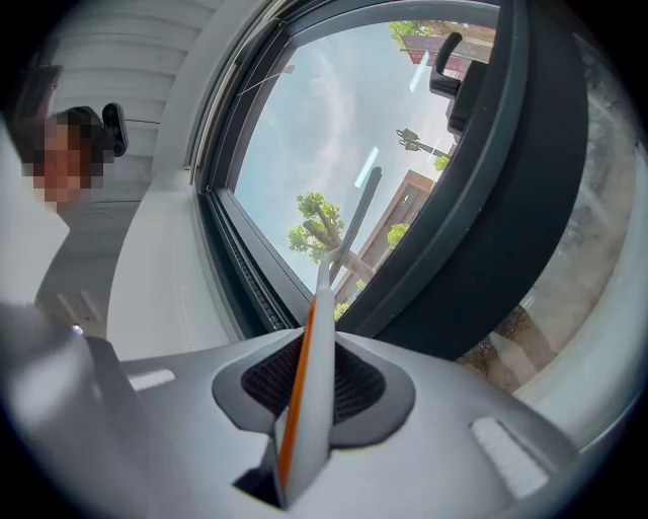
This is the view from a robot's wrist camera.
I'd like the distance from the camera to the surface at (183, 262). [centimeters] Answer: about 30.1 cm
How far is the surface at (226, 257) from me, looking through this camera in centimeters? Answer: about 34.5 cm
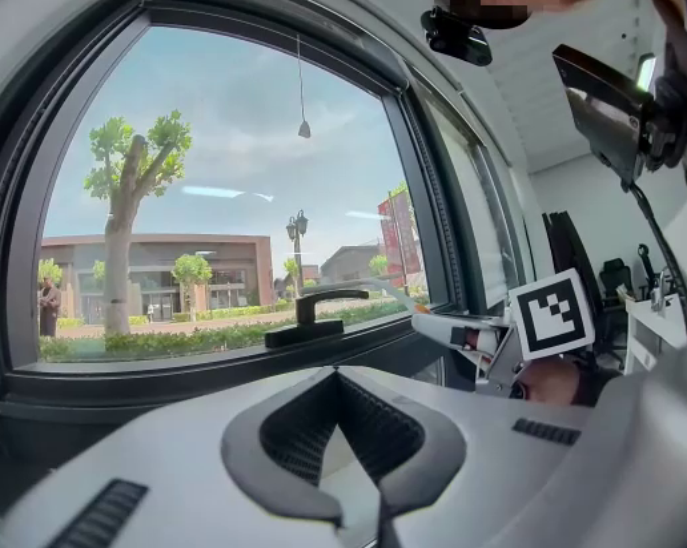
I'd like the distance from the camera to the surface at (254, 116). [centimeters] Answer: about 30.2 cm
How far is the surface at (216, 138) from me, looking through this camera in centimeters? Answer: about 25.8 cm
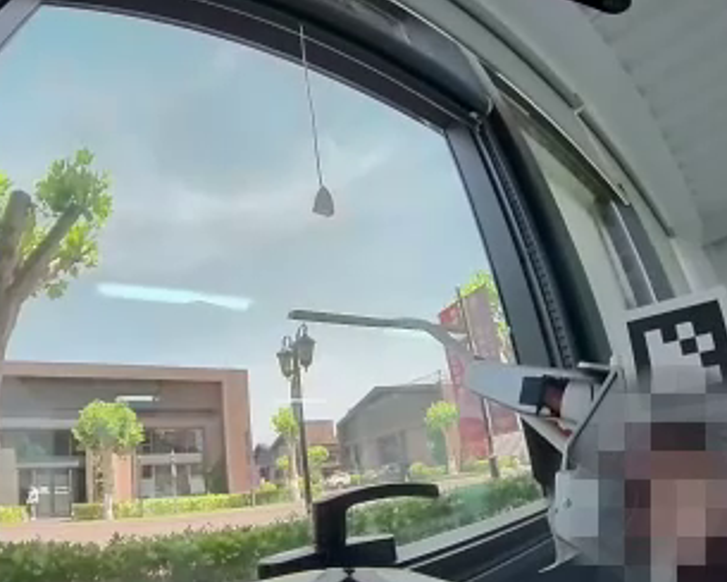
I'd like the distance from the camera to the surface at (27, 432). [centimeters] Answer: about 18.0 cm
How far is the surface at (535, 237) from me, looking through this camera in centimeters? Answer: about 58.9 cm
